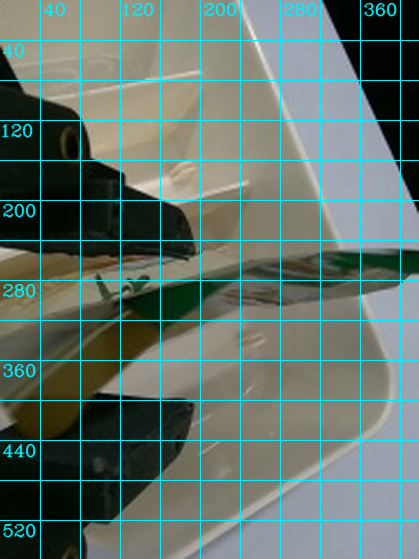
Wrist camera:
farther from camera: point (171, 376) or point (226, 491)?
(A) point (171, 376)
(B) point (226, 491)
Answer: (A) point (171, 376)
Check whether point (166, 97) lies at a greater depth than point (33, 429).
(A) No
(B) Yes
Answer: (B) Yes
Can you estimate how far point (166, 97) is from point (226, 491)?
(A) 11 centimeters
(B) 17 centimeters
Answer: (B) 17 centimeters
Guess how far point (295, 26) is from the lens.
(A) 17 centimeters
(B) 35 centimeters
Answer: (B) 35 centimeters
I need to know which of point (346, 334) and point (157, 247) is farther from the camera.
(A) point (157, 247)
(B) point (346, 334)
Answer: (B) point (346, 334)
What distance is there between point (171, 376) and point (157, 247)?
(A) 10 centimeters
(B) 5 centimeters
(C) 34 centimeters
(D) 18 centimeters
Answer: (D) 18 centimeters
